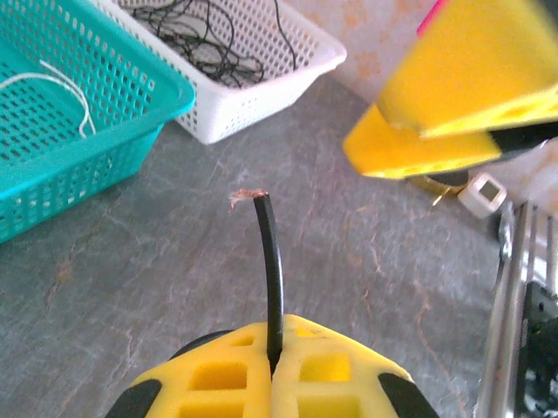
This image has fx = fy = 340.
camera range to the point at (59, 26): 13.3 in
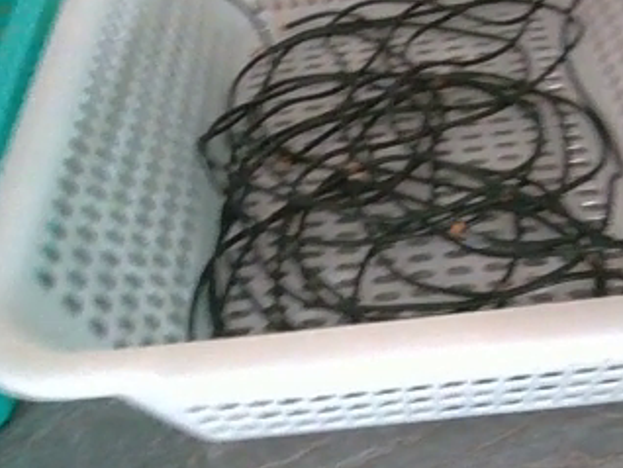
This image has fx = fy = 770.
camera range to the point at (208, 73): 16.5 in
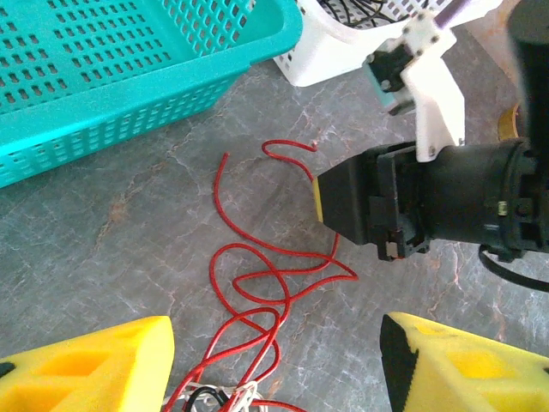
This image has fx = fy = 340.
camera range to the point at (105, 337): 3.0 in
